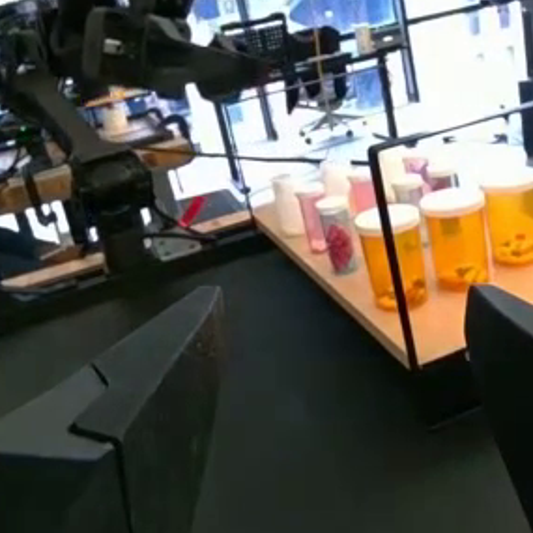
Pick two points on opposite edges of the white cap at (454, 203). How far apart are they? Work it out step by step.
Real size ≈ 4.3 cm
Edge pixels: (421, 203), (483, 203)
Apparent size = 483 - 421 = 62 px
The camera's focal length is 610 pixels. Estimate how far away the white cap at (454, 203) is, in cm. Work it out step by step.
Distance from the camera = focal length · real size / apparent size = 610 · 4.3 / 62 = 42.3 cm
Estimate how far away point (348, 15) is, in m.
4.426
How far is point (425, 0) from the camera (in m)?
4.474
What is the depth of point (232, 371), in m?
0.495
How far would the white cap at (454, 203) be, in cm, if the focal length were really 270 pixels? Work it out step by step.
Distance from the camera = focal length · real size / apparent size = 270 · 4.3 / 62 = 18.7 cm
